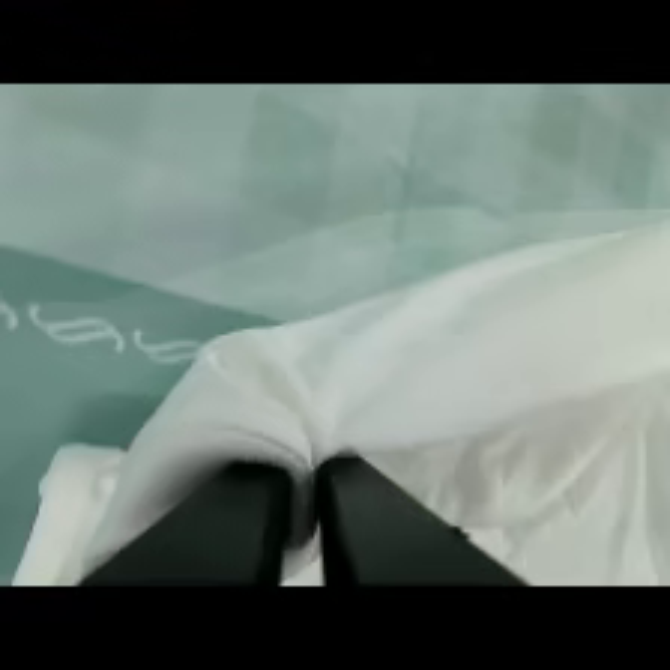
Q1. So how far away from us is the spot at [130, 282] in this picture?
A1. Depth: 24 centimetres.

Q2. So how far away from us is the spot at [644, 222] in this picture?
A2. Depth: 43 centimetres.

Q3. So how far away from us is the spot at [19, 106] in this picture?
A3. Depth: 22 centimetres.

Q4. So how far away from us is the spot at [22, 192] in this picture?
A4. Depth: 22 centimetres.

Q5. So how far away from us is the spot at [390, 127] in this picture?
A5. Depth: 31 centimetres.

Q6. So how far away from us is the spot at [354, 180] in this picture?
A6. Depth: 30 centimetres.

